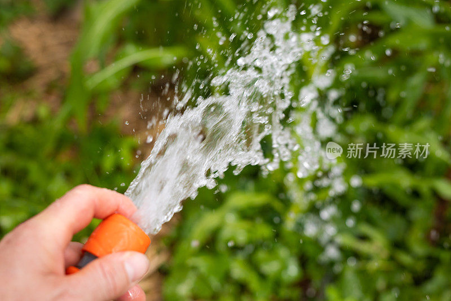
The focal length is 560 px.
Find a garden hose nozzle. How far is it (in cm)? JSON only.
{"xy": [112, 240], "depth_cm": 35.9}
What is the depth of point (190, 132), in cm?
53.0
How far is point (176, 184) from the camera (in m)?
0.503
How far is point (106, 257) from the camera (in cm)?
35.1
